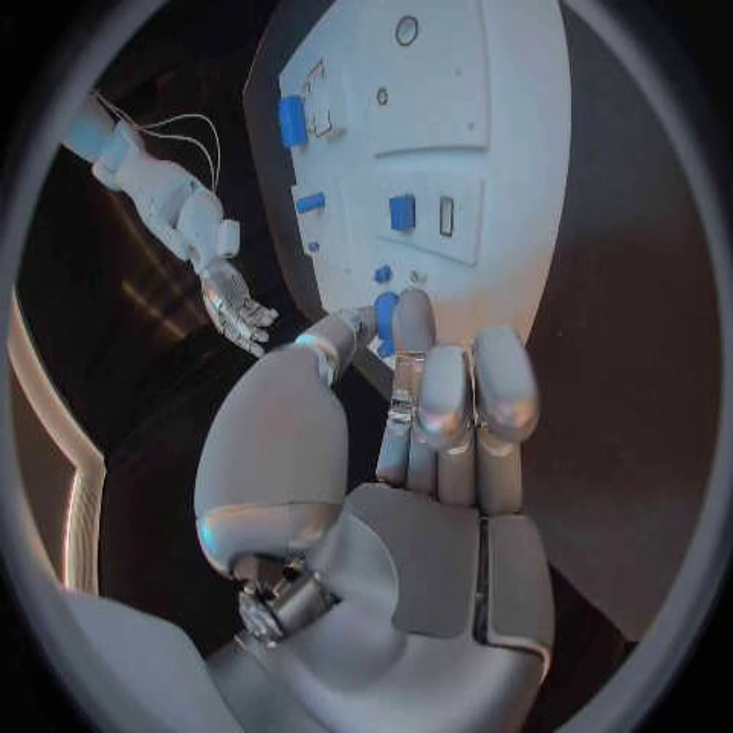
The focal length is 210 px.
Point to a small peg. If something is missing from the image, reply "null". 384,274
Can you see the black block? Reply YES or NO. NO.
